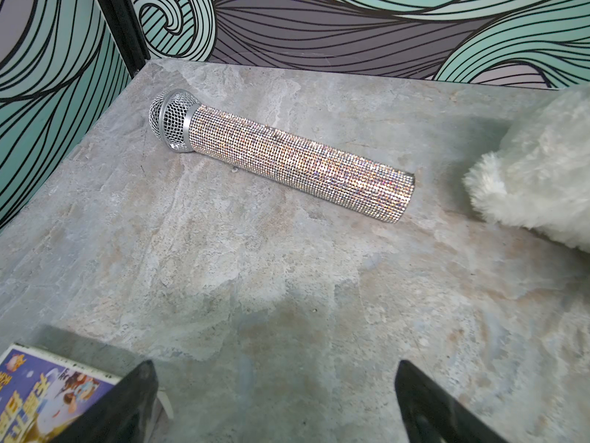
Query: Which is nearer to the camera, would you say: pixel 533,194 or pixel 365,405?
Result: pixel 365,405
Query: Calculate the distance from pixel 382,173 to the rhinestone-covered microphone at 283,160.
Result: 7 cm
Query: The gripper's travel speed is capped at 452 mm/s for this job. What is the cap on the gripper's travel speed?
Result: The gripper's travel speed is capped at 452 mm/s.
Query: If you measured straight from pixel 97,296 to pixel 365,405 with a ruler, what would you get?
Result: 18 cm
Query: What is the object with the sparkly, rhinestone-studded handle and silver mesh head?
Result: It is a microphone.
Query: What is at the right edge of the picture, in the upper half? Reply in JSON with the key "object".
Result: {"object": "fluffy white item"}
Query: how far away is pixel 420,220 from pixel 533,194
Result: 7 cm
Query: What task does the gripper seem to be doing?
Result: Reaching to pick up an object
